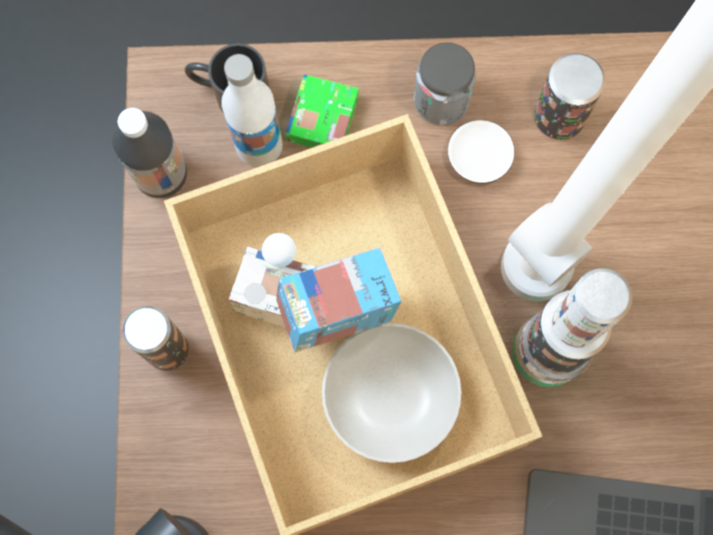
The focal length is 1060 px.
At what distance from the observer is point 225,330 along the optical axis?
4.262 ft

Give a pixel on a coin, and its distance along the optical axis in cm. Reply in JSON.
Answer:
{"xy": [255, 292], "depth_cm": 123.0}

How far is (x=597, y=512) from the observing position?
48.56 inches

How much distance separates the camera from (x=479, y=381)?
4.204 ft

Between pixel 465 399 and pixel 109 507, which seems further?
pixel 109 507

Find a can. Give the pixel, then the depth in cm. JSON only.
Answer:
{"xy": [592, 308], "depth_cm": 98.5}

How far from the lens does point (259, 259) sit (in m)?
1.244

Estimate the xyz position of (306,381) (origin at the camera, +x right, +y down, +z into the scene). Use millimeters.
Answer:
(-61, 137, 1283)

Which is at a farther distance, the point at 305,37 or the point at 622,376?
the point at 305,37

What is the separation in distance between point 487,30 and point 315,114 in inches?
45.41

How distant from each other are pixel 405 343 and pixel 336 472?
0.172 metres

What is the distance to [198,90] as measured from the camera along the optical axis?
1381 mm

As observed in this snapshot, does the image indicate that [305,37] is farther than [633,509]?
Yes

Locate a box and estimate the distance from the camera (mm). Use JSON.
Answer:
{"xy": [337, 300], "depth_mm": 1154}

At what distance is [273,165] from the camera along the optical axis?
48.34 inches

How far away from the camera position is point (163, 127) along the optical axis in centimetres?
122.9

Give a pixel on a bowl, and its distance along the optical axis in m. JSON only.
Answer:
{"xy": [480, 151], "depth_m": 1.354}

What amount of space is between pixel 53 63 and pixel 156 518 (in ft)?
4.967

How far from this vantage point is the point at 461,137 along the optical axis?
1.350 metres

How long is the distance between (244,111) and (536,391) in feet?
1.576

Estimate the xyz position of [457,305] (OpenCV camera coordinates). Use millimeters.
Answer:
(124, 47, 1305)
